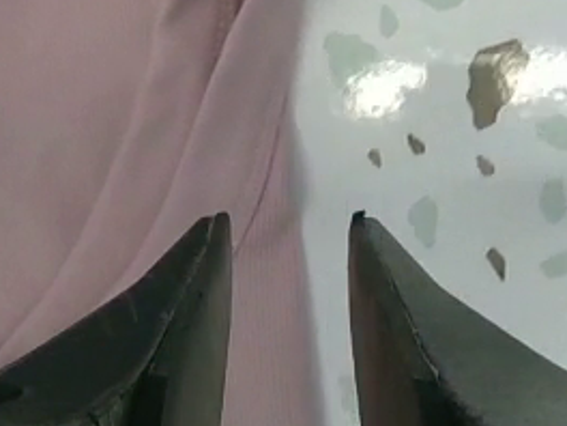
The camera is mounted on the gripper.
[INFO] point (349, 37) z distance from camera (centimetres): 23.3
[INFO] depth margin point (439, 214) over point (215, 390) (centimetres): 11.1
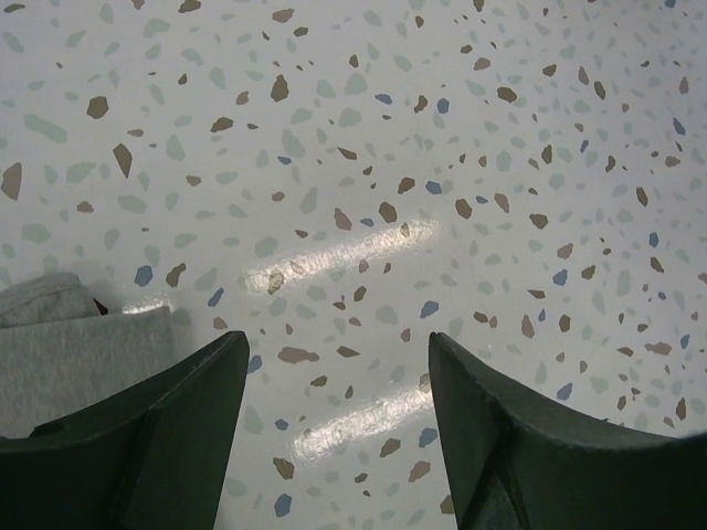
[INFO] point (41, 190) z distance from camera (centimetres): 30.7
